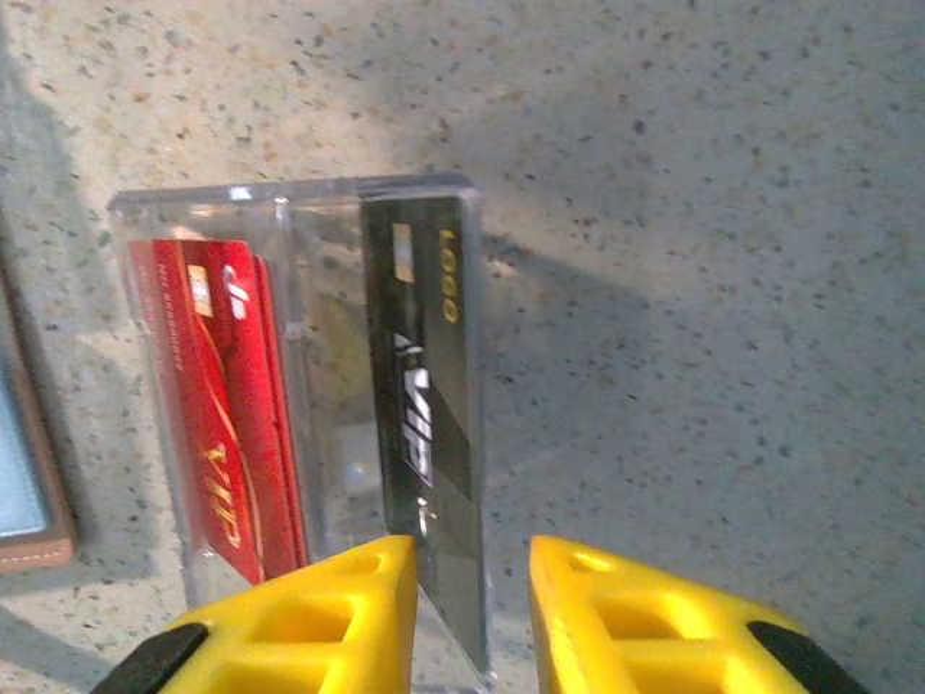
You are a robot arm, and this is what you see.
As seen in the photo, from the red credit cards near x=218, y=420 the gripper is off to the right.
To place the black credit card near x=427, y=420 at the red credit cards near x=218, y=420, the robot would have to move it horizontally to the left in the image.
